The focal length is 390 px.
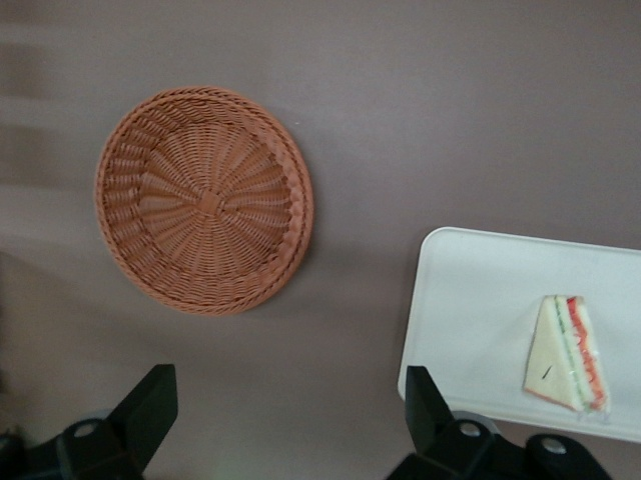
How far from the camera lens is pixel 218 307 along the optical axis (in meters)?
0.52

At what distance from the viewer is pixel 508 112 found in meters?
0.48

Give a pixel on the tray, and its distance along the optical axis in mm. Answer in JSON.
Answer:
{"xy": [481, 311], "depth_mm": 535}

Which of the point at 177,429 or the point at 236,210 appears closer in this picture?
the point at 236,210

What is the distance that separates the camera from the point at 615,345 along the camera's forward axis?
52.5cm

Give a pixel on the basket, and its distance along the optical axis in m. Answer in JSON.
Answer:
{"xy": [204, 198], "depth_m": 0.532}

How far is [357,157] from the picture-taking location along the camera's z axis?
51.4cm

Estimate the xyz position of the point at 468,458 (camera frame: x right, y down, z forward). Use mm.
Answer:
(34, 51, 92)

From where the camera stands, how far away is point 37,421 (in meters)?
0.65

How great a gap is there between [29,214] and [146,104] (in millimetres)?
279

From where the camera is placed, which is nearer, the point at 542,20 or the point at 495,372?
the point at 542,20

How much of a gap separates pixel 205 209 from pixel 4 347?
0.43m

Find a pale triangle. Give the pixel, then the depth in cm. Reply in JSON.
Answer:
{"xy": [564, 354], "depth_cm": 47.2}

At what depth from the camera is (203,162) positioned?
0.52 meters

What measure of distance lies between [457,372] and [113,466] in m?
0.54

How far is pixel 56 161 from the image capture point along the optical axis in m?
0.56

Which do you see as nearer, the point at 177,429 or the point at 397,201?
the point at 397,201

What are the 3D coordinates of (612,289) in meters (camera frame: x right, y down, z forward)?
(0.383, 0.059, 0.511)

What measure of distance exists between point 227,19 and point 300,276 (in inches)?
13.90

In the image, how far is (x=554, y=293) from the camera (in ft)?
1.71
